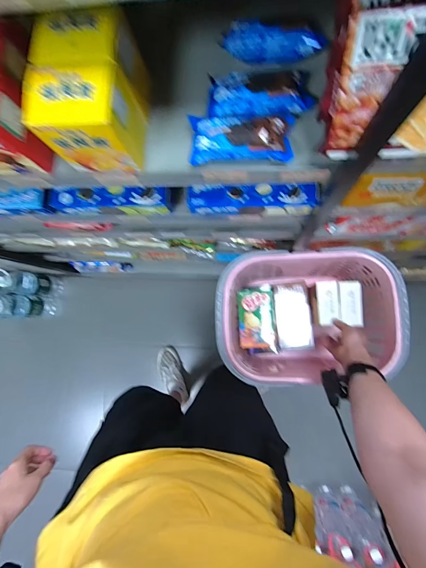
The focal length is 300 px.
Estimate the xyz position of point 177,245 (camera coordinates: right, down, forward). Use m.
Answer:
(-0.101, -0.112, 0.876)

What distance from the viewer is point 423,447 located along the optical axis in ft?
1.254

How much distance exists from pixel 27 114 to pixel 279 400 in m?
1.535

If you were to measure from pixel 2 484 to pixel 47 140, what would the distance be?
1.824ft

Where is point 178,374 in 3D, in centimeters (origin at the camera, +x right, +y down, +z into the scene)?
(-15.6, 41.0, 137.4)

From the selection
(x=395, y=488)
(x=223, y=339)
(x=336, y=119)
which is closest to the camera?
(x=336, y=119)

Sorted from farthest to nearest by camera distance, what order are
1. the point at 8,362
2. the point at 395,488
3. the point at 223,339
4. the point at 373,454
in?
the point at 8,362
the point at 223,339
the point at 373,454
the point at 395,488

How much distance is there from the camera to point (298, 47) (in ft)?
1.169

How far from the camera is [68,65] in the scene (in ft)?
1.010

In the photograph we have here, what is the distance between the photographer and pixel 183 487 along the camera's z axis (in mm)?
373

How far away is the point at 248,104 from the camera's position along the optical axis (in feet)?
1.181

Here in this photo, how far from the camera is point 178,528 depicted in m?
0.311

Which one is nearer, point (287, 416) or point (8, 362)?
point (287, 416)

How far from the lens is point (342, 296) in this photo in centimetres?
79.7

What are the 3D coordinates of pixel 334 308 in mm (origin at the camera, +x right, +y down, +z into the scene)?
(310, 64, 778)

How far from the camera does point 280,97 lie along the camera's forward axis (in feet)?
1.171

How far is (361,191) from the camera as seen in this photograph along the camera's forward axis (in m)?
0.447

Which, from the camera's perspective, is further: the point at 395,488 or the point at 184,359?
the point at 184,359

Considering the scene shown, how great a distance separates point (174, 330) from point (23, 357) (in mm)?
896

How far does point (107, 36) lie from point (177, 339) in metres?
1.767

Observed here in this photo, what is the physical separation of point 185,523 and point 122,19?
0.523 m

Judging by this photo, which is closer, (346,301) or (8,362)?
(346,301)

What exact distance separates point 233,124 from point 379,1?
159 mm
